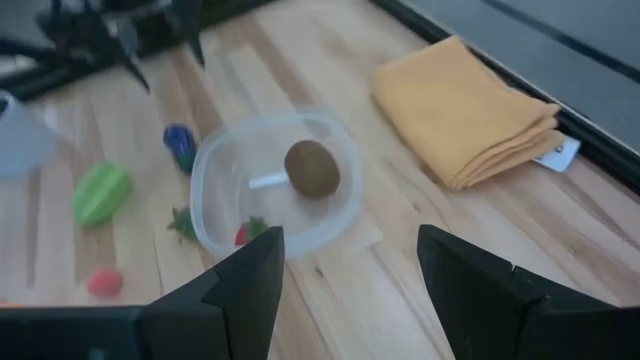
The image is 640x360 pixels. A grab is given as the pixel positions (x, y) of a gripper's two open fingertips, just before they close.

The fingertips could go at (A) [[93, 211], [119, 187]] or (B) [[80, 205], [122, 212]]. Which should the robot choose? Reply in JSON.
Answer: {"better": "B", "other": "too_narrow"}

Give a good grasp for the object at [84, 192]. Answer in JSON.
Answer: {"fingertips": [[77, 228], [133, 172]]}

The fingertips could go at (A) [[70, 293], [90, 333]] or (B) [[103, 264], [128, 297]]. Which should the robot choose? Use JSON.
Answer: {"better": "B", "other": "misses"}

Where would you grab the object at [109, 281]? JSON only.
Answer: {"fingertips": [[112, 302], [116, 265]]}

